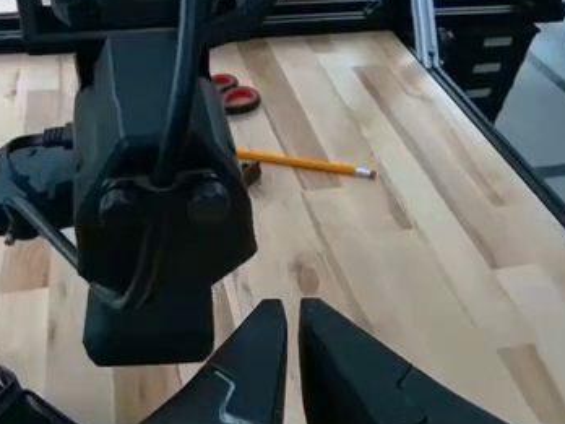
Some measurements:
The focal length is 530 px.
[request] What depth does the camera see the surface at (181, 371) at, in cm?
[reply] Approx. 35.9 cm
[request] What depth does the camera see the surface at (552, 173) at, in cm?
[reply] Approx. 196.3 cm
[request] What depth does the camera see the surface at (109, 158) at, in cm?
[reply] Approx. 14.3 cm
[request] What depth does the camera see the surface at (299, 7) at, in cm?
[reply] Approx. 75.3 cm
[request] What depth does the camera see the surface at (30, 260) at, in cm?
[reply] Approx. 41.4 cm
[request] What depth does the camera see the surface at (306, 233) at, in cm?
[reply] Approx. 46.5 cm
